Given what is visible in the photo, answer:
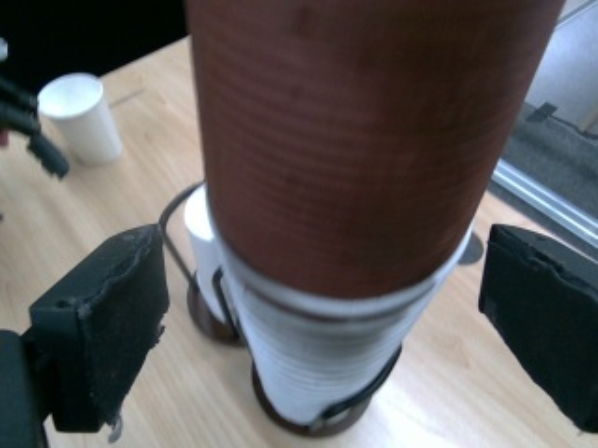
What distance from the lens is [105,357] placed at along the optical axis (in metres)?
0.068

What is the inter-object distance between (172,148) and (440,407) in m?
0.426

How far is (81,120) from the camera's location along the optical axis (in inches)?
17.91

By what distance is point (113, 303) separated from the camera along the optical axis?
0.070m

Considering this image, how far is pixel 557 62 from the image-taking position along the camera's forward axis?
1709mm

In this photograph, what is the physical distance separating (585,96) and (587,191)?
1.674ft

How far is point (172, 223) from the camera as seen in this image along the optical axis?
46.2 cm

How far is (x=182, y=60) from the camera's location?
0.642 metres

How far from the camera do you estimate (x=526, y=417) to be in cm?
34.3

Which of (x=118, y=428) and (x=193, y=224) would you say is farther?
(x=118, y=428)

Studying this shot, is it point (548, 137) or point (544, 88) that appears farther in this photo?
point (544, 88)

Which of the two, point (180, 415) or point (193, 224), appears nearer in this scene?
point (193, 224)

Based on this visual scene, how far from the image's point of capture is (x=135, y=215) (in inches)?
18.44

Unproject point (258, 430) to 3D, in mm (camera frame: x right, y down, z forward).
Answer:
(-34, 173, 339)

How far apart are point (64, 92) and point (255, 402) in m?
0.419

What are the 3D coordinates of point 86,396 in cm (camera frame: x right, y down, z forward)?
(-3.4, 2.8, 6.5)

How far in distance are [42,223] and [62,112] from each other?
0.448 feet
